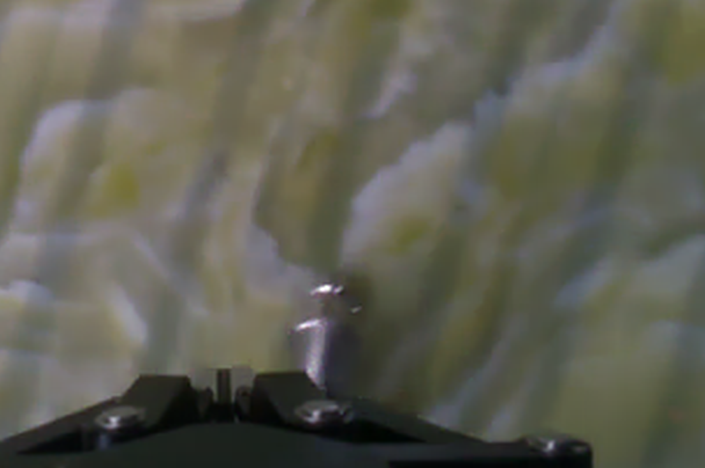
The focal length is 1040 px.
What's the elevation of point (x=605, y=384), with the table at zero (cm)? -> Its height is 0.0 cm.
